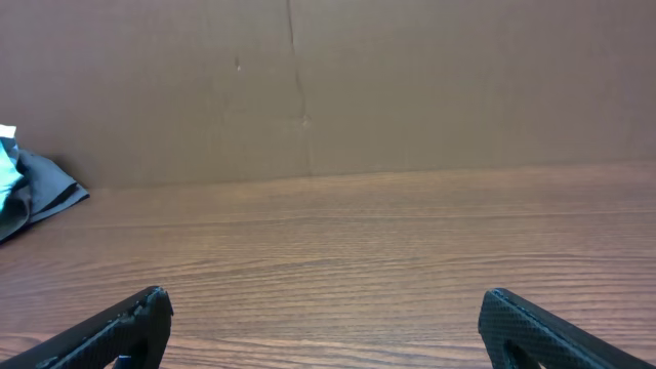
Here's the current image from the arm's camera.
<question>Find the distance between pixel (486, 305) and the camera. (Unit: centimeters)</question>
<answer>9.3 cm.</answer>
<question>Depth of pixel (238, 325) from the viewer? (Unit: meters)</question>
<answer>0.334 m.</answer>
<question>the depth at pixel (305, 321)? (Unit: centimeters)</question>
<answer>32.8 cm.</answer>
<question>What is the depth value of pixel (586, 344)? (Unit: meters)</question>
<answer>0.061 m.</answer>
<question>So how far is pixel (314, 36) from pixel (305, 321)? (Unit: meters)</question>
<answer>0.433 m.</answer>
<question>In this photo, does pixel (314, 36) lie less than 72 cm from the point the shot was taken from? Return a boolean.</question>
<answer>True</answer>
